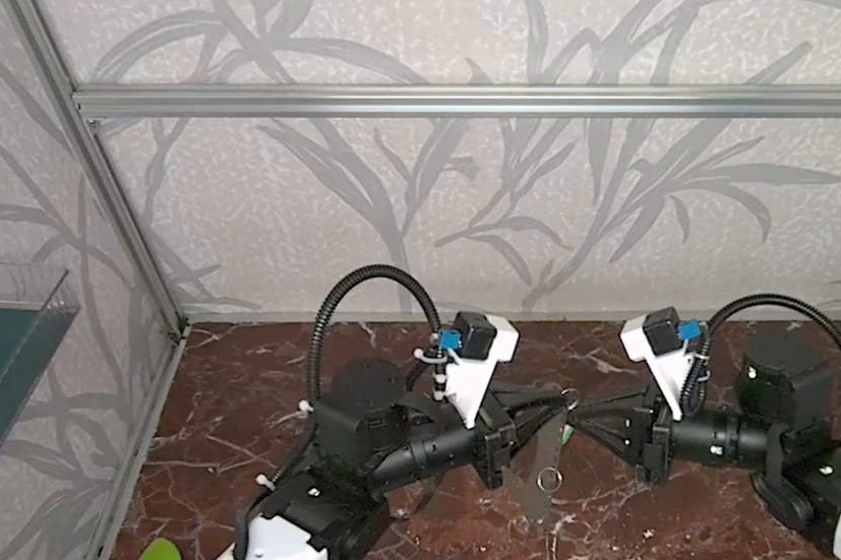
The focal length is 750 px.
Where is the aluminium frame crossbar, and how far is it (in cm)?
(84, 102), 96.0 cm
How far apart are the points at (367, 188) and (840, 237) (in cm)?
73.3
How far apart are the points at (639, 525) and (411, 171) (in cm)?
58.9
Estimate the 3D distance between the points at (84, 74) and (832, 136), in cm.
99.1
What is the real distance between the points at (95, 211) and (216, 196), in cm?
16.4
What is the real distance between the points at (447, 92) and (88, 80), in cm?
45.7
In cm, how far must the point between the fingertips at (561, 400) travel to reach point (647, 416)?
8.2
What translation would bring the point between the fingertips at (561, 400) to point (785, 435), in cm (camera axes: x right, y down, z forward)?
17.2, 2.6, -9.6
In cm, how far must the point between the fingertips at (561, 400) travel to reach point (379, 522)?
20.6
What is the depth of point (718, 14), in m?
0.906
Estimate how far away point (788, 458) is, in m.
0.614
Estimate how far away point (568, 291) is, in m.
1.247
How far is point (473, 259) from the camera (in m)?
1.194
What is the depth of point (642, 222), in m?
1.147
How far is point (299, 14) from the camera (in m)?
0.900
